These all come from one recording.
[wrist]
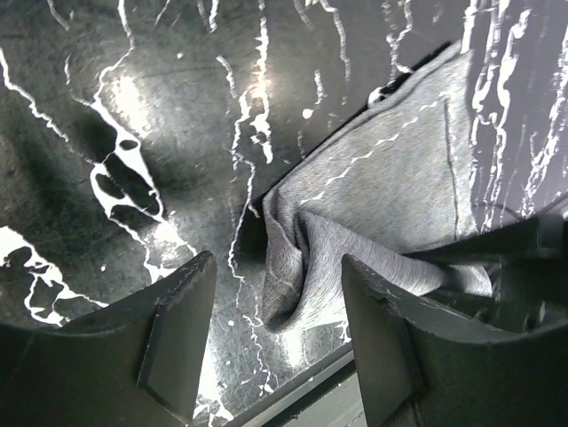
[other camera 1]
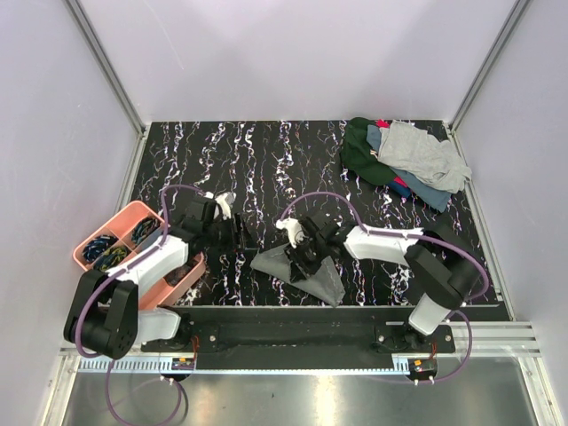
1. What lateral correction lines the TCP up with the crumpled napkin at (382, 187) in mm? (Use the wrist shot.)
right: 74 mm
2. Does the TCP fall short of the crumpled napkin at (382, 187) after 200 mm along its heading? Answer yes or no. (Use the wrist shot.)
no
